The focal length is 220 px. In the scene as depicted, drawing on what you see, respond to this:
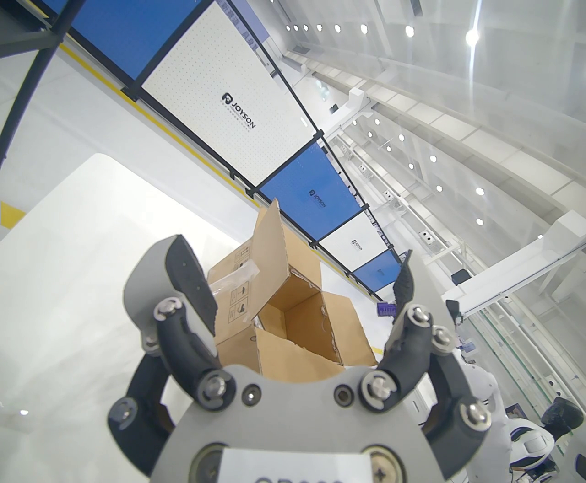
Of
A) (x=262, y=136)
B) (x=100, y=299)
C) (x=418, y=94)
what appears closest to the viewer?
(x=100, y=299)

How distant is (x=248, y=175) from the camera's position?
102.77 inches

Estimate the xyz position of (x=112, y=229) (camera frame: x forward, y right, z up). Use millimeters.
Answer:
(415, -368, 23)

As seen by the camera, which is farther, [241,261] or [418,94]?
[418,94]

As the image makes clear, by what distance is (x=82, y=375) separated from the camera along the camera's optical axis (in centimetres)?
26.4

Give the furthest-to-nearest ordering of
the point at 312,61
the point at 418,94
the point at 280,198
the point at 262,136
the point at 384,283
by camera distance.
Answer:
the point at 312,61 > the point at 418,94 > the point at 384,283 > the point at 280,198 > the point at 262,136

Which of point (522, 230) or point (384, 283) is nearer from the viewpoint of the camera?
point (384, 283)

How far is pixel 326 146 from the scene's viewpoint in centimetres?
261.0

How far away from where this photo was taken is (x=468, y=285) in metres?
6.173

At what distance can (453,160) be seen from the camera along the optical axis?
801.5 centimetres

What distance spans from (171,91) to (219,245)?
6.511 feet

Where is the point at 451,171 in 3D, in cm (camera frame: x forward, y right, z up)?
(825.1, 586.8, 271.3)

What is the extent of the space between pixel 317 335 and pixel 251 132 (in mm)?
2266

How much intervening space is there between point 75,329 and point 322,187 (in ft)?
9.589

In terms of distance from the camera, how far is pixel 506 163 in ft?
20.886

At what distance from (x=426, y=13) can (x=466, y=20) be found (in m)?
1.523

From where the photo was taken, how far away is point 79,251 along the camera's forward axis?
1.132 ft

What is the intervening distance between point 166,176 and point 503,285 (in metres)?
7.962

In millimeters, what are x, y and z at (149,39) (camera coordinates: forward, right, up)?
(1551, -1165, 1561)

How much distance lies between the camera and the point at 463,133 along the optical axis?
741.9 cm

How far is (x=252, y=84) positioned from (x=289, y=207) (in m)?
1.513

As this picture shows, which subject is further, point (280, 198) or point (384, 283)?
point (384, 283)

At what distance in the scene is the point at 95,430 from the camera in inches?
9.43
